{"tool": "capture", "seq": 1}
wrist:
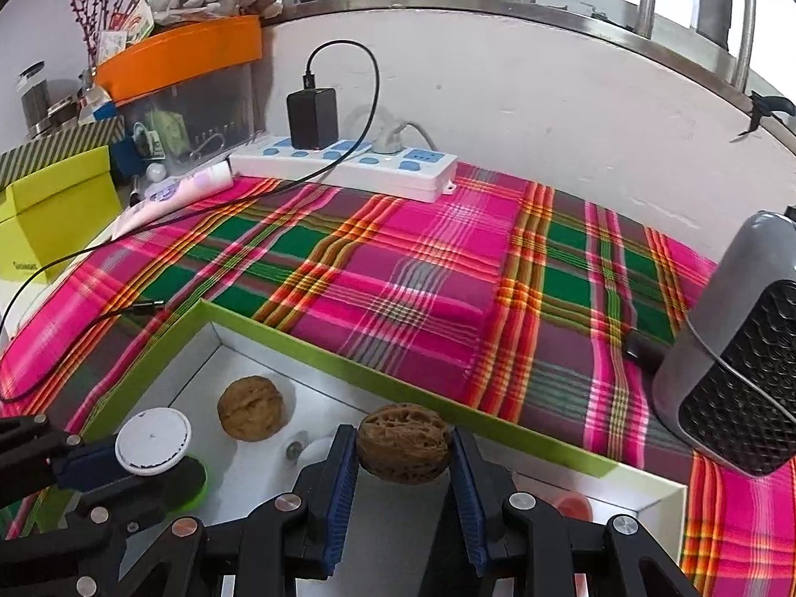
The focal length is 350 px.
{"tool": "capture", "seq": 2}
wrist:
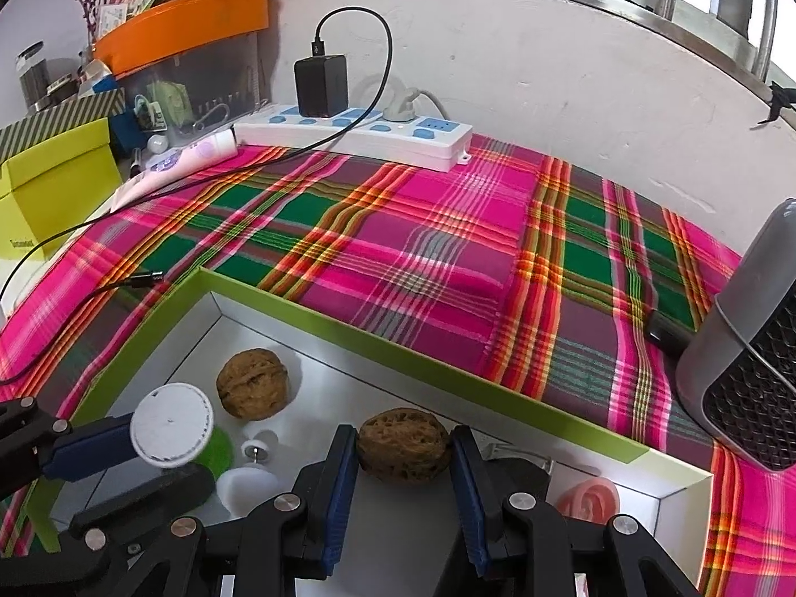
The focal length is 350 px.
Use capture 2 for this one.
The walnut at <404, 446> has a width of 1.1 inches.
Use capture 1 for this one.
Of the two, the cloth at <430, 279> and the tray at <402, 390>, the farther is the cloth.
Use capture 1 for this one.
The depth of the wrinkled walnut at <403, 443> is 4.0 inches.
